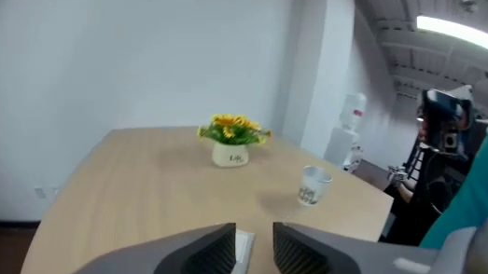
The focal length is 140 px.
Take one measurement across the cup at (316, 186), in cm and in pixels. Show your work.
Physical size ≈ 6.6 cm
Edges: (300, 183), (327, 188)
Apparent size = √((327 - 300)² + (188 - 183)²) = 27 px
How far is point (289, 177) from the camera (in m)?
0.446
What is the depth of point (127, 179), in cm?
29.0
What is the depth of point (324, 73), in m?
0.971
